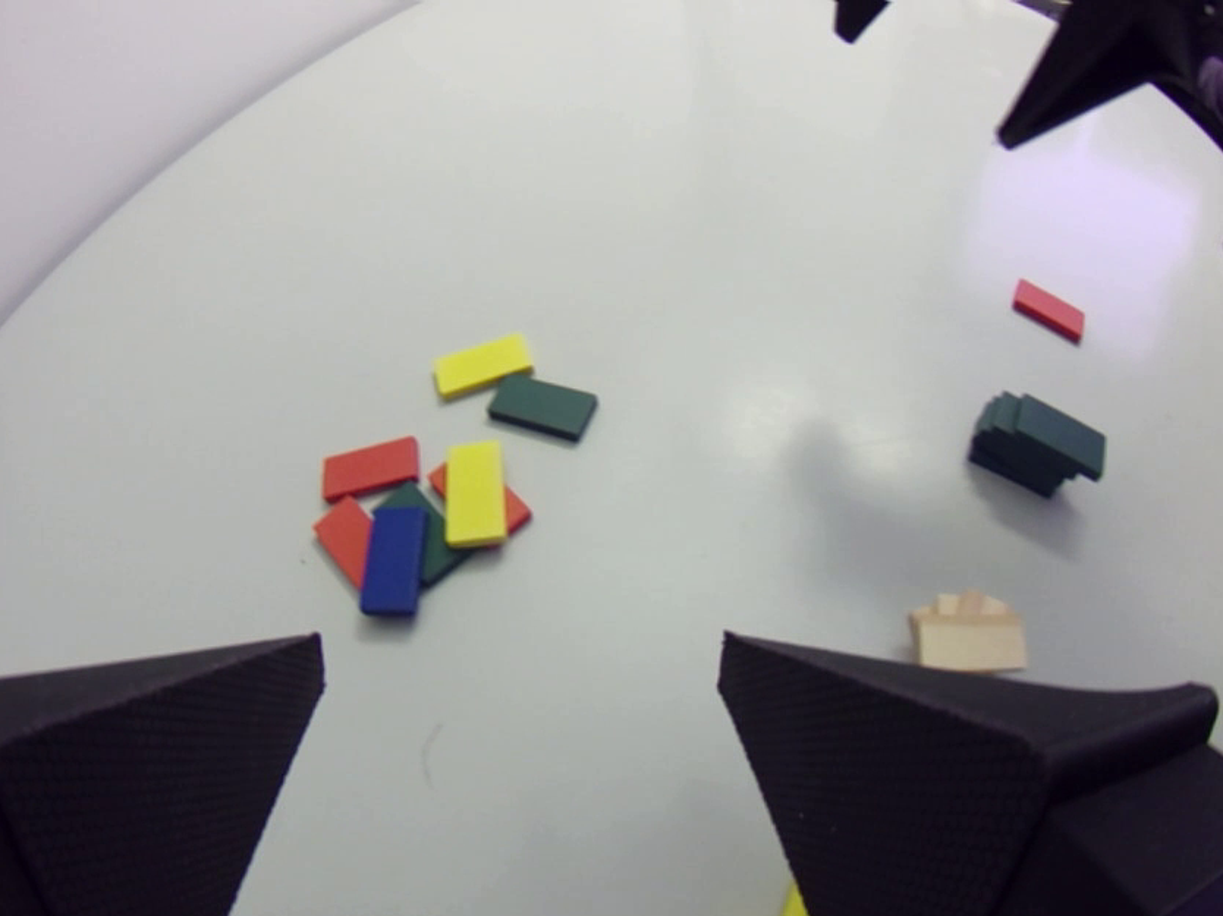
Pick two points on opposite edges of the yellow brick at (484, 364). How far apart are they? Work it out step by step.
Real span: about 4.3 cm
Endpoints: (436, 381), (528, 350)
Apparent span = sqrt((528 - 436)^2 + (381 - 350)^2) = 97 px
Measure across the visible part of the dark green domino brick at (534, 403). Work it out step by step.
Real span: about 4.1 cm
Endpoints: (495, 393), (589, 419)
Apparent span = sqrt((589 - 495)^2 + (419 - 393)^2) = 98 px
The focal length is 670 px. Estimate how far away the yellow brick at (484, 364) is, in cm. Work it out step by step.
Depth = focal length * real span / apparent span = 670 * 4.3 / 97 = 29.7 cm
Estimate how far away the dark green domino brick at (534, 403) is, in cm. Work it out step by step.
Depth = focal length * real span / apparent span = 670 * 4.1 / 98 = 28.0 cm
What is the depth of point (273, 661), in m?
0.092
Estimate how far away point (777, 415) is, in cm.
25.3
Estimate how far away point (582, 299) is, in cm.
30.9
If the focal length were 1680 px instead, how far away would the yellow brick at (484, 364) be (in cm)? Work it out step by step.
Depth = focal length * real span / apparent span = 1680 * 4.3 / 97 = 74.5 cm
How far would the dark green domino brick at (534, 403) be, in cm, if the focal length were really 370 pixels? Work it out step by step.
Depth = focal length * real span / apparent span = 370 * 4.1 / 98 = 15.5 cm
